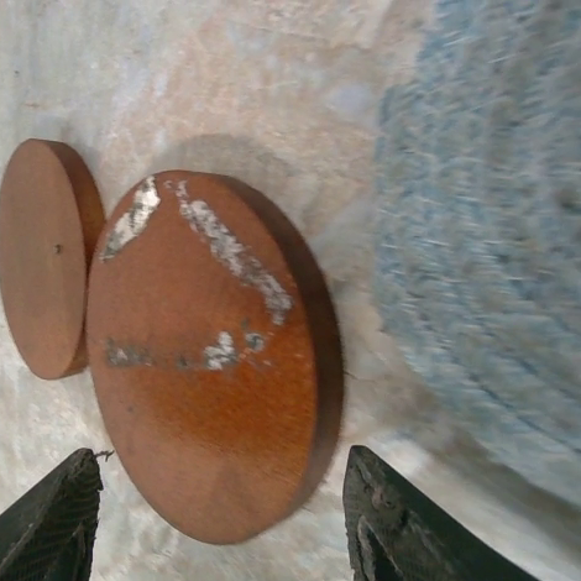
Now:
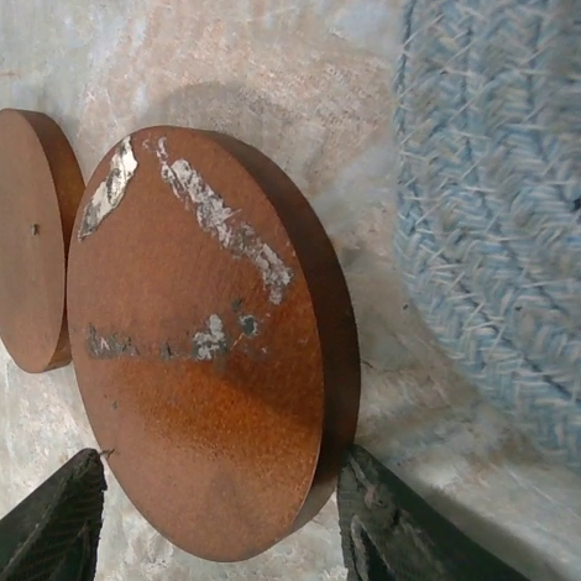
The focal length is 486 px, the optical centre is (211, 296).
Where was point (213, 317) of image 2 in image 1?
[223, 333]
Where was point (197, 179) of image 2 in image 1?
[213, 218]
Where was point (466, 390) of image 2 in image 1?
[427, 396]
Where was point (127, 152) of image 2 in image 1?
[151, 190]
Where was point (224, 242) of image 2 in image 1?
[234, 272]
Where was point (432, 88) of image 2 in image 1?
[401, 163]
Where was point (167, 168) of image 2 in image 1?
[186, 206]
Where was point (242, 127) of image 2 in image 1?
[250, 174]
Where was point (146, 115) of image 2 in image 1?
[165, 156]
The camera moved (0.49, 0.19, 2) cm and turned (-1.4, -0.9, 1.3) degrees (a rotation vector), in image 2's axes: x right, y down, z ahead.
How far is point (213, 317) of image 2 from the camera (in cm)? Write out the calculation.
Same point in image 1: (223, 333)
Lens distortion: small
With the camera's turn undone = (223, 333) rotated by (1.4, 0.9, -1.3) degrees = (231, 321)
Disparity in x = 231 - 213 = 18 px
Pixels from centre = 231 - 211 = 20 px
Depth = (focal length * move right - pixels from centre * move ahead) / disparity = (486 * 0.49 - 20 * 2) / 18 = (238.14 - 40) / 18 = 198.14 / 18 = 11.0 cm
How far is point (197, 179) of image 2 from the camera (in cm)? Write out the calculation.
Same point in image 1: (213, 218)
Lens distortion: small
With the camera's turn undone = (213, 218) rotated by (1.4, 0.9, -1.3) degrees = (219, 206)
Disparity in y = 206 - 179 = 27 px
Pixels from centre = 206 - 296 = -90 px
Depth = (focal length * move down - pixels from centre * move ahead) / disparity = (486 * 0.19 - (-90) * 2) / 27 = (92.34 - (-180)) / 27 = 272.34 / 27 = 10.1 cm
